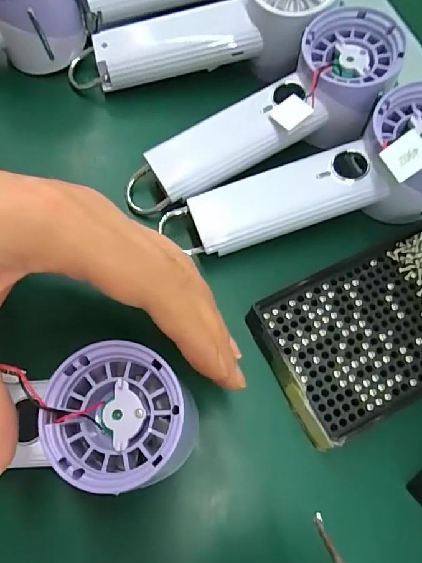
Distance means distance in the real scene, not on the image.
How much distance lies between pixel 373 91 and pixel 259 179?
8.3cm

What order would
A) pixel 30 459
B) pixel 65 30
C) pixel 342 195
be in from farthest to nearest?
pixel 65 30
pixel 342 195
pixel 30 459

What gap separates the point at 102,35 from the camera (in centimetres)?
30.9

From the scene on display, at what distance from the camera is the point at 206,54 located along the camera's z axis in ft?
1.042

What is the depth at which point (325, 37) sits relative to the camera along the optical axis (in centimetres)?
28.9

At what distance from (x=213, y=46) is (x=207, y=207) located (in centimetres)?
13.2

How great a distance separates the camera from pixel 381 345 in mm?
245

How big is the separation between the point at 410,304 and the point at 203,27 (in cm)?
23.8

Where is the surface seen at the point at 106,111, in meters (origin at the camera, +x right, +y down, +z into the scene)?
(-0.080, -0.127, 0.325)

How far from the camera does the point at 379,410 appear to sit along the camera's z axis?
0.230 metres

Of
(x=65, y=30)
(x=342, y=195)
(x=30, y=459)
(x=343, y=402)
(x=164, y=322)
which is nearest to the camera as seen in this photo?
(x=164, y=322)

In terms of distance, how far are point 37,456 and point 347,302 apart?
189mm

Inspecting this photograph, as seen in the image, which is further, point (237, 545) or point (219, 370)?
point (237, 545)

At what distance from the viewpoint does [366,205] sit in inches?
10.73

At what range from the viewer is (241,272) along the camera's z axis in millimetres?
271

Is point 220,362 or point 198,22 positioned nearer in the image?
point 220,362

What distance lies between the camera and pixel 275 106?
0.277m

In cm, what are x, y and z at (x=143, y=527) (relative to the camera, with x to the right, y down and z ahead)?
(-4.0, 14.8, 23.9)

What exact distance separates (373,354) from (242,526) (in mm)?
128

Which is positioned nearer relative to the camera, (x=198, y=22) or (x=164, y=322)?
(x=164, y=322)

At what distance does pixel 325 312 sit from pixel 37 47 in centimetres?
27.0

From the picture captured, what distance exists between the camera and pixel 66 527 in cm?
23.1

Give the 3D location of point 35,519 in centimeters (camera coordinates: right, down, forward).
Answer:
(-10.2, 13.8, 22.8)
